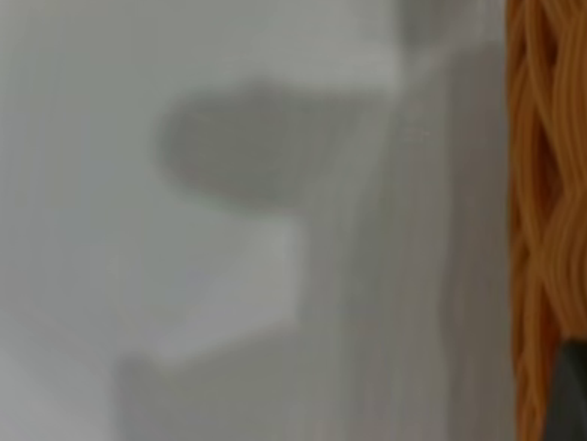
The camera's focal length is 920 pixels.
distant one of the spot at pixel (98, 176), the spot at pixel (577, 431): the spot at pixel (98, 176)
the spot at pixel (583, 377) depth (from camera): 11cm
the spot at pixel (72, 128) / the spot at pixel (583, 377) distance: 17cm
the spot at pixel (239, 56) observed depth: 24cm
range the spot at pixel (577, 431) to the spot at pixel (74, 54): 18cm
the spot at pixel (74, 54) camera depth: 25cm
the spot at pixel (365, 78) camera depth: 24cm
